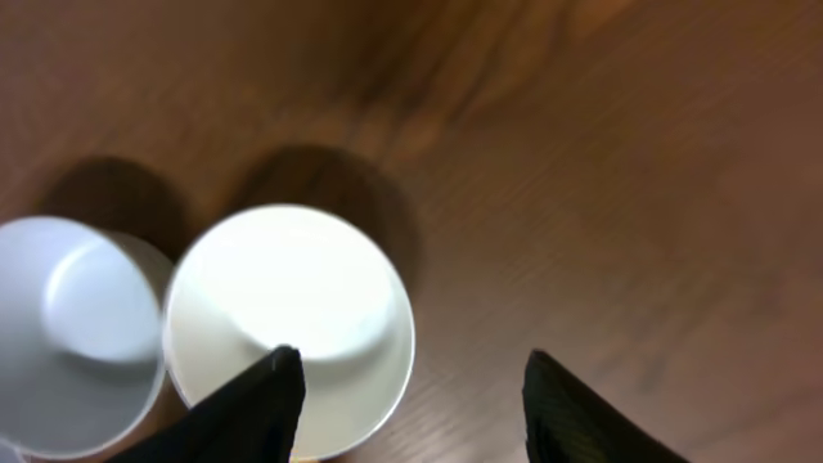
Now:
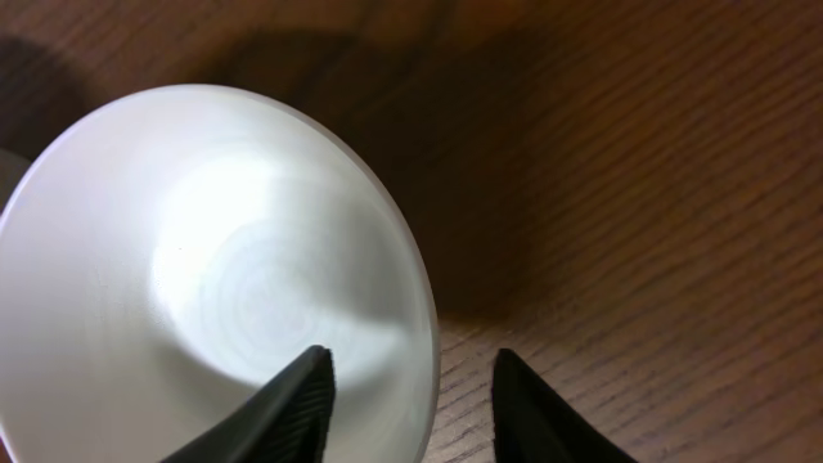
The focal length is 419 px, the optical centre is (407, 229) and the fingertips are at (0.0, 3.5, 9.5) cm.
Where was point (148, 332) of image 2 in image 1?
[234, 335]
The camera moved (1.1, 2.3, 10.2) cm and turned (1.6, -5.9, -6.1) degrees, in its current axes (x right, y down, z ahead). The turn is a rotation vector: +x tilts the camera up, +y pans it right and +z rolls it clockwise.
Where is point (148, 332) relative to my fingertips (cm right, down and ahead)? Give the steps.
Same point in image 1: (234, 335)
Lens distortion: small
With the camera's turn undone = (234, 335) rotated by (-1.6, 5.9, 6.1) degrees = (271, 327)
Parallax in x = 271 − 148 = 123 px
Pixels from centre = 271 − 407 = -136 px
Depth = (focal length × move right − pixels from centre × move ahead) ÷ parallax = (419 × 1.1 − (-136) × 10.2) ÷ 123 = (460.9 − (-1387.2)) ÷ 123 = 1848.1 ÷ 123 = 15.0 cm
Right of the camera = (x − centre x) × depth ÷ focal length = (148 − 407) × 15.0 ÷ 419 = -9.3 cm
Down from the camera = (y − centre y) × depth ÷ focal length = (332 − 229) × 15.0 ÷ 419 = 3.7 cm
From the fingertips = (right, down, depth) − fingertips = (-9.3, 3.7, 15.0) − (0.0, 3.5, 9.5) = (-9.3, 0.2, 5.5) cm
Between the fingers? no
